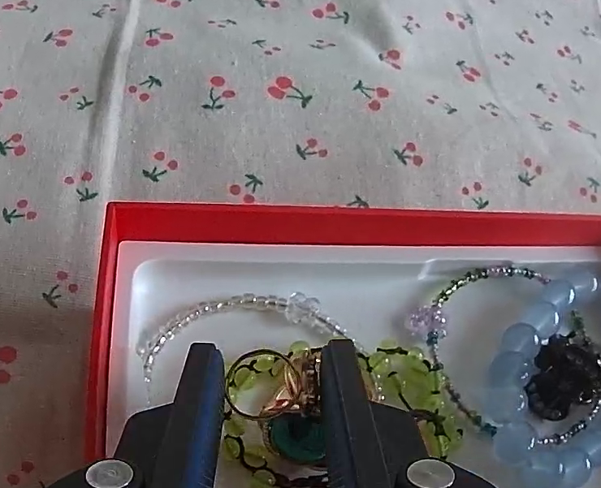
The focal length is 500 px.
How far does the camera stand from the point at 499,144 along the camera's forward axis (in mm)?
256

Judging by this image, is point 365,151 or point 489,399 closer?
point 489,399

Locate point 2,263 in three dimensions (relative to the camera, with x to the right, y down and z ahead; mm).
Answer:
(-99, 8, 183)

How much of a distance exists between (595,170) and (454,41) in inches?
4.14

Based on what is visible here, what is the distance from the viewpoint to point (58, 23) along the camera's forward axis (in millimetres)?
252

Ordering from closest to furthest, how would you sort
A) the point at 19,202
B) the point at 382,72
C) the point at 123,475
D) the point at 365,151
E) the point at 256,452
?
the point at 123,475, the point at 256,452, the point at 19,202, the point at 365,151, the point at 382,72

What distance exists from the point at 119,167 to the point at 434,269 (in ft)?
0.394

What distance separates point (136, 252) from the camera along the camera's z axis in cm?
16.0

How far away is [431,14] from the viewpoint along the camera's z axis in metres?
0.309

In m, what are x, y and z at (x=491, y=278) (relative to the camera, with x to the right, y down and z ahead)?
(0.060, 0.011, 0.182)

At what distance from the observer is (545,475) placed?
0.144 metres

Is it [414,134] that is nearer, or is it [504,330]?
[504,330]

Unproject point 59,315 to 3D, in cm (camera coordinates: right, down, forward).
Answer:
(-7.7, 2.4, 18.1)

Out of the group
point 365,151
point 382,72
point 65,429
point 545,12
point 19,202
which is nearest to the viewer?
point 65,429

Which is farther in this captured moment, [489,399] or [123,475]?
[489,399]

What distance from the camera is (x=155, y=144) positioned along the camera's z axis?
0.225m

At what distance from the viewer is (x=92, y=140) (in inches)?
8.62

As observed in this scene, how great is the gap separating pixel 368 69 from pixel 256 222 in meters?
0.133

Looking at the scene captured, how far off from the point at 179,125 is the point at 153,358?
0.112m

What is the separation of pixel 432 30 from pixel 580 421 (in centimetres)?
22.2

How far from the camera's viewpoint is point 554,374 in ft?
0.527

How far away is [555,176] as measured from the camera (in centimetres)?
25.7

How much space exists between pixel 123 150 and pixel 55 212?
0.124ft
